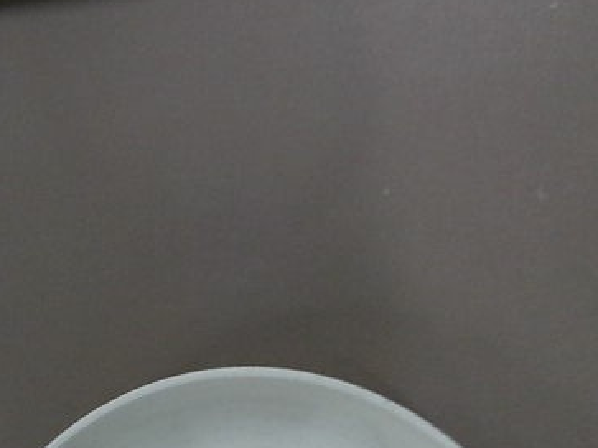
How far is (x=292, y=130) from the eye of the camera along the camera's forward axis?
0.913 feet

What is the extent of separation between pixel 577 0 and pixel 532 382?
0.444ft

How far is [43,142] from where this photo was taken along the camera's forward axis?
282mm

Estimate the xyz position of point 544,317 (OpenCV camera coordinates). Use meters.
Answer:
(0.083, 0.032, 0.264)

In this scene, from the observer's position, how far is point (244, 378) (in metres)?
0.240

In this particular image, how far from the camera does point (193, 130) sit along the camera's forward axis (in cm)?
28.0

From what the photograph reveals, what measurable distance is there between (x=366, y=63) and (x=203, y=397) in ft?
0.434

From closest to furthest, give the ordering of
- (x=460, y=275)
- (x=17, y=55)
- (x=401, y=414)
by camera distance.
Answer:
(x=401, y=414), (x=460, y=275), (x=17, y=55)

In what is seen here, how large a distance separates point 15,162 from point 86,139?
0.029 meters

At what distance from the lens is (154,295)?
271mm

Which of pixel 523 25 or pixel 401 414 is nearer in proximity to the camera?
pixel 401 414

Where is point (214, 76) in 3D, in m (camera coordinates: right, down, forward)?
(-0.031, -0.055, 0.283)

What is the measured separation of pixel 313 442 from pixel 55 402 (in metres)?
0.094

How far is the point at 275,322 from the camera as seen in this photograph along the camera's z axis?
0.268 m

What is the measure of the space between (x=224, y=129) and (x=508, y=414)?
0.140 metres

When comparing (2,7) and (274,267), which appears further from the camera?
(2,7)

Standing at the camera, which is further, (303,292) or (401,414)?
(303,292)

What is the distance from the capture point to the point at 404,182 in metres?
0.274

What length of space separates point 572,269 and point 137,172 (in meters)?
0.156

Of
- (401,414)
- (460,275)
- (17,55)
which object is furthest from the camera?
(17,55)

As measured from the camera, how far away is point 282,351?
0.266 m

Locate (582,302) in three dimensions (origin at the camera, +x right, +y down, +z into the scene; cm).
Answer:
(9.5, 2.7, 26.4)

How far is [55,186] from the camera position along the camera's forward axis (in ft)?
0.916
